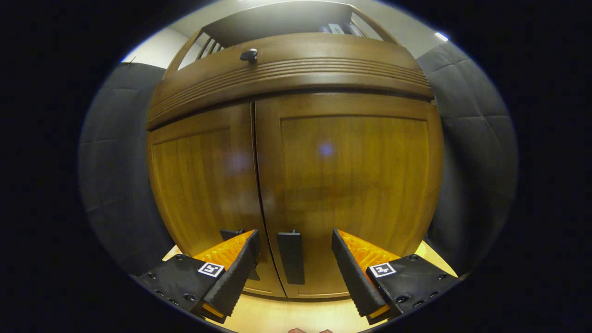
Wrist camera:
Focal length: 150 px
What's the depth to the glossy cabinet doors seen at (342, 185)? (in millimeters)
177 millimeters

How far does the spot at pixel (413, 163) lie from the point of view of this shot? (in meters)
0.160 meters

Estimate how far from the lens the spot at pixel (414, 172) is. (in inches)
6.4 inches

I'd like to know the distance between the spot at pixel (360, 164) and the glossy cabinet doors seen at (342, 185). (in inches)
1.5 inches

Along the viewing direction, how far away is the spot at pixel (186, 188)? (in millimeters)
204 millimeters

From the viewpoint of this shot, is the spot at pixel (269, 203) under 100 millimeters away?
No

